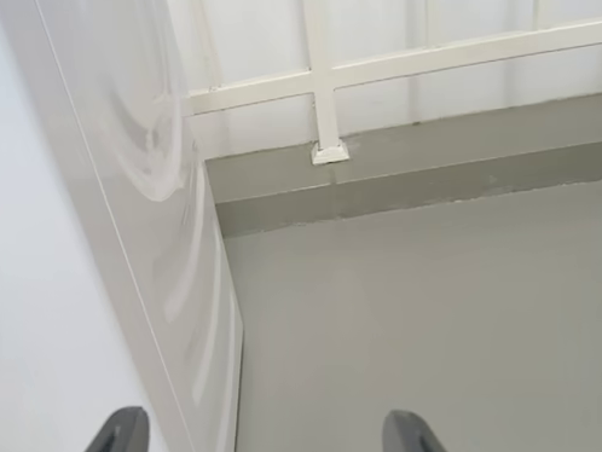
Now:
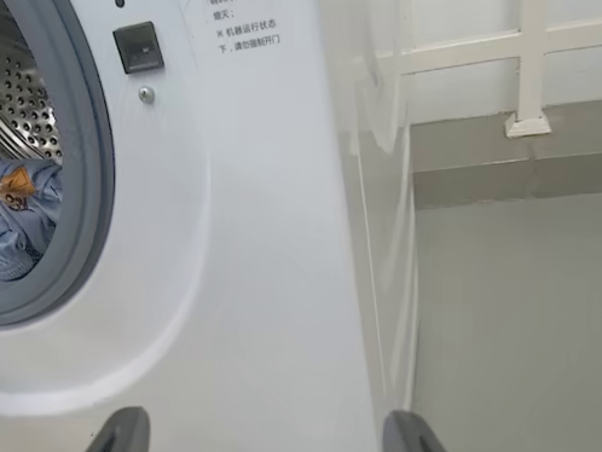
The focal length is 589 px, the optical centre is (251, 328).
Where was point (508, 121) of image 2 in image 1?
[313, 150]
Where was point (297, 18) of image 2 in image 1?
[7, 94]
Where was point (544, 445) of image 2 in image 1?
[345, 439]
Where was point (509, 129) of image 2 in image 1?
[314, 158]
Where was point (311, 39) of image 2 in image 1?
[23, 110]
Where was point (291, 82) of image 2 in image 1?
[14, 148]
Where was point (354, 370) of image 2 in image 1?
[127, 395]
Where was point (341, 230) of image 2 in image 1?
[86, 272]
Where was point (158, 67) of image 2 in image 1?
out of view
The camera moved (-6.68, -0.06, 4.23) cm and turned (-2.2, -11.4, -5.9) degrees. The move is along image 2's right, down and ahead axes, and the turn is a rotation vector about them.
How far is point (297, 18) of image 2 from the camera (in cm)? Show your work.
Same point in image 1: (7, 94)
Lens distortion: small
Corrected for the turn = (7, 94) rotated by (2.2, 11.4, 5.9) degrees = (157, 64)
Shift in x = 157 − 297 = -140 px
Pixels from centre = 157 − 251 = -94 px
Depth = (focal length × move right − pixels from centre × move ahead) / shift = (589 × (-6.68) − (-94) × 4.23) / (-140) = (-3934.52 − (-397.62)) / (-140) = -3536.9 / (-140) = 25.3 cm
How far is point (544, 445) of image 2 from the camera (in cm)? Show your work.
Same point in image 1: (345, 439)
Lens distortion: small
Corrected for the turn = (345, 439) rotated by (2.2, 11.4, 5.9) degrees = (458, 436)
Shift in x = 458 − 544 = -86 px
Pixels from centre = 458 − 251 = 207 px
Depth = (focal length × move right − pixels from centre × move ahead) / shift = (589 × (-6.68) − 207 × 4.23) / (-86) = (-3934.52 − 875.61) / (-86) = -4810.13 / (-86) = 55.9 cm
